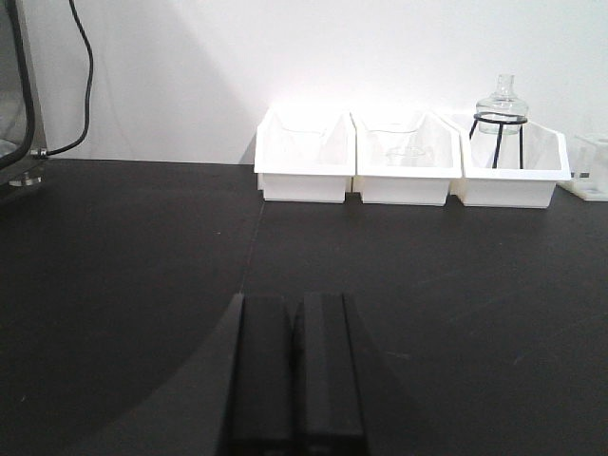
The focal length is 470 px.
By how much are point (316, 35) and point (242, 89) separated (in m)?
0.166

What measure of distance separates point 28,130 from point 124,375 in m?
0.541

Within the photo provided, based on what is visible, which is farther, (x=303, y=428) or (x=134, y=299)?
(x=134, y=299)

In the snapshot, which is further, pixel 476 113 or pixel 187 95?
pixel 187 95

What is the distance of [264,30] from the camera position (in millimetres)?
839

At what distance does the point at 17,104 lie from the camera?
0.752 metres

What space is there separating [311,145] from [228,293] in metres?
0.418

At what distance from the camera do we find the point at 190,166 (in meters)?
0.898

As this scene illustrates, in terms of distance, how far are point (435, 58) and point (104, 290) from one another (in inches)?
26.59

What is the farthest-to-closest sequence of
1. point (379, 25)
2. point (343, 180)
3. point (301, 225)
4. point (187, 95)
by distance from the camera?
point (187, 95) → point (379, 25) → point (343, 180) → point (301, 225)

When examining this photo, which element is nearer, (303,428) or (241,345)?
(303,428)

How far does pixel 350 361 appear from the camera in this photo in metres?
0.089

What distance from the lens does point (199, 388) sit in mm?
79

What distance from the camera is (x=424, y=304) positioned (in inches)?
18.76

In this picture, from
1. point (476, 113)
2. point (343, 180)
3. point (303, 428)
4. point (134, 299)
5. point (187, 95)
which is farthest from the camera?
point (187, 95)

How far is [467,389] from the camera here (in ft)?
1.201

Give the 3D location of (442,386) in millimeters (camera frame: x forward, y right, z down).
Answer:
(370, 116, 139)

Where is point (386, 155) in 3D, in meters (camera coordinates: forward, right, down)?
(0.735, 0.146, -0.082)

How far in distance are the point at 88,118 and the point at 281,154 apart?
0.401 metres

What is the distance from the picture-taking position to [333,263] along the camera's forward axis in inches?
21.73

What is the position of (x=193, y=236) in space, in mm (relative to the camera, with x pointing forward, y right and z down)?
(612, -129, 36)

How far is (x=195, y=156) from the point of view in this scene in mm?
929

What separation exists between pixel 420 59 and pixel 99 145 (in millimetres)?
628
